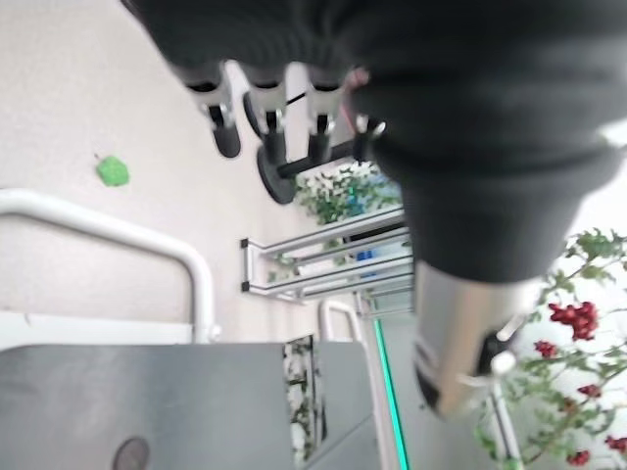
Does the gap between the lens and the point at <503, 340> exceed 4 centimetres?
yes
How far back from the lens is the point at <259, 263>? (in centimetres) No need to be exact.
approximately 102 centimetres
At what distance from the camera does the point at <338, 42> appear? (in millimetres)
approximately 66 millimetres
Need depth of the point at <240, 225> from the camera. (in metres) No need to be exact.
approximately 1.00 metres
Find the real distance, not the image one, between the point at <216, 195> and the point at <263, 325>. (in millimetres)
approximately 434 millimetres
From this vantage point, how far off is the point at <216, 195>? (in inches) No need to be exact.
approximately 36 inches
